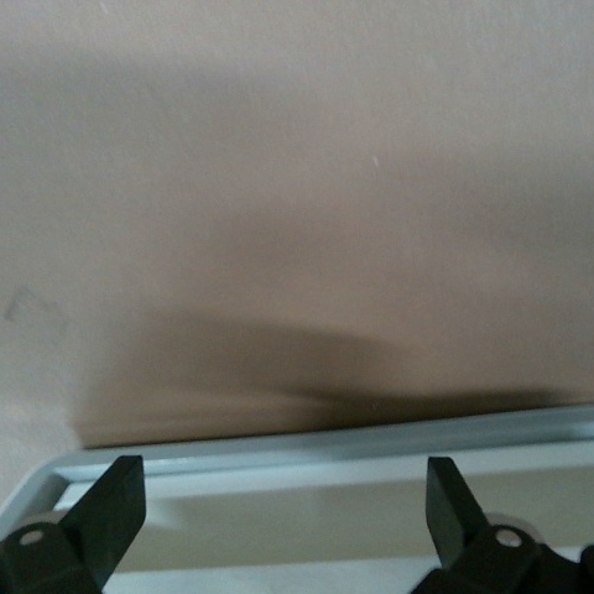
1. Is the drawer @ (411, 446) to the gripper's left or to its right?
right
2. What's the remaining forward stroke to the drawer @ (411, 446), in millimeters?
35mm
